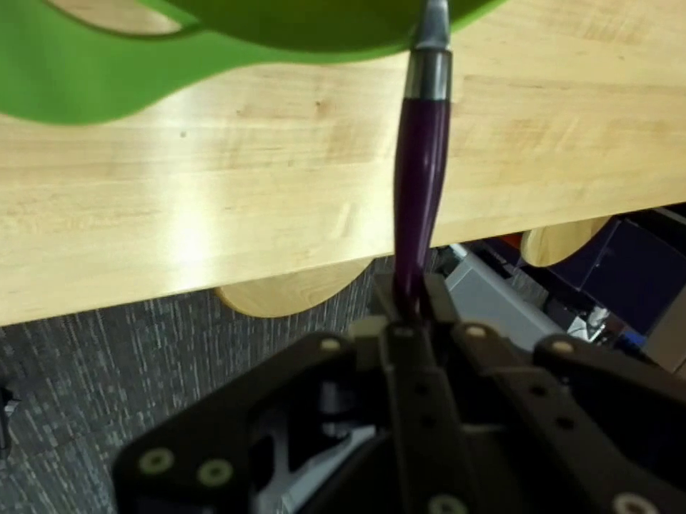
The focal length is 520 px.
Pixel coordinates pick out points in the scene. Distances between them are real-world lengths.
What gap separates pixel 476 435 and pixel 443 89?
0.095m

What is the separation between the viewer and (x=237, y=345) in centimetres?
192.0

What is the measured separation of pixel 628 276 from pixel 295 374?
1.650 metres

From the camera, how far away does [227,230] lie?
0.268 m

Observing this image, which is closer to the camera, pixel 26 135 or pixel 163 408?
pixel 26 135

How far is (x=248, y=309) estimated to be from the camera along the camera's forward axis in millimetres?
786

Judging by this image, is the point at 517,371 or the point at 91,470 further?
the point at 91,470

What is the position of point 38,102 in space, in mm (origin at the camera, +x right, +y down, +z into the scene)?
(-109, -56, 183)

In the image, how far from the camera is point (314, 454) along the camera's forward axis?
0.388 feet

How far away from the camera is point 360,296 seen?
2141 millimetres

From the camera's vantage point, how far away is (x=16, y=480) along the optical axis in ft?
5.584

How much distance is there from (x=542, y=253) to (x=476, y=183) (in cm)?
95.7

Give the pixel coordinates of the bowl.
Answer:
(38, 78)

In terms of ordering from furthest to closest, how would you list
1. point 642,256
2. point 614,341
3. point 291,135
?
point 614,341, point 642,256, point 291,135

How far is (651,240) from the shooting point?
1.476 metres

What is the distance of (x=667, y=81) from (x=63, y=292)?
0.446 m

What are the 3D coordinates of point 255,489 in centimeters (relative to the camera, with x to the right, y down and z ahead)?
(-1.5, 4.1, 9.1)

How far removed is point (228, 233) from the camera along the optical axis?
270 mm
